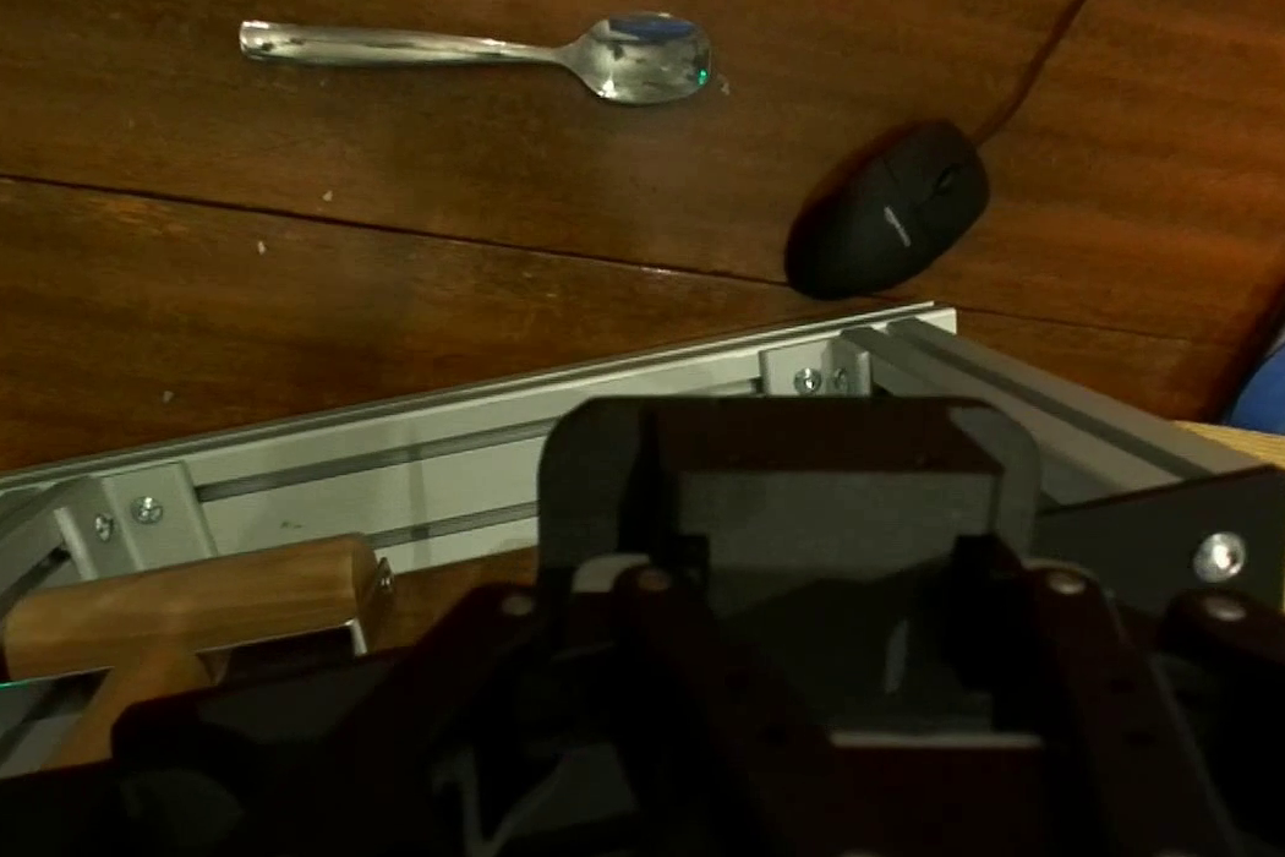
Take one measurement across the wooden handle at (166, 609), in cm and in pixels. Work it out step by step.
True size ≈ 11.8 cm
Edges: (5, 628), (373, 586)
Apparent size = √((373 − 5)² + (628 − 586)²) = 370 px
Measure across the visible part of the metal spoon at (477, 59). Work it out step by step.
True size ≈ 20.2 cm
Edges: (260, 59), (710, 59)
Apparent size = 710 − 260 = 450 px
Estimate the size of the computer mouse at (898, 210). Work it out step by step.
True size ≈ 10.7 cm
Edges: (800, 291), (975, 149)
Apparent size = √((975 − 800)² + (291 − 149)²) = 225 px
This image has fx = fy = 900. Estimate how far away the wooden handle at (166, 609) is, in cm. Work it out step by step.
Distance = focal length × true size ÷ apparent size = 900 × 11.8 ÷ 370 = 28.7 cm
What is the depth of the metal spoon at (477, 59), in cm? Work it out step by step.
Distance = focal length × true size ÷ apparent size = 900 × 20.2 ÷ 450 = 40.4 cm
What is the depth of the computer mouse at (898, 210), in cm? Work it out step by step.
Distance = focal length × true size ÷ apparent size = 900 × 10.7 ÷ 225 = 42.8 cm
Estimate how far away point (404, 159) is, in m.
0.423
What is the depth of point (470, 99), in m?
0.419
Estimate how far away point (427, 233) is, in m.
0.437
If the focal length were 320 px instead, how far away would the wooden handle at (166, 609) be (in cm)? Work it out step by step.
Distance = focal length × true size ÷ apparent size = 320 × 11.8 ÷ 370 = 10.2 cm
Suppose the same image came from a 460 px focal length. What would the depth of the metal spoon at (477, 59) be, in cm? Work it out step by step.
Distance = focal length × true size ÷ apparent size = 460 × 20.2 ÷ 450 = 20.6 cm
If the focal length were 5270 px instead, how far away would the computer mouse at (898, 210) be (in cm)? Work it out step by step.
Distance = focal length × true size ÷ apparent size = 5270 × 10.7 ÷ 225 = 250.6 cm
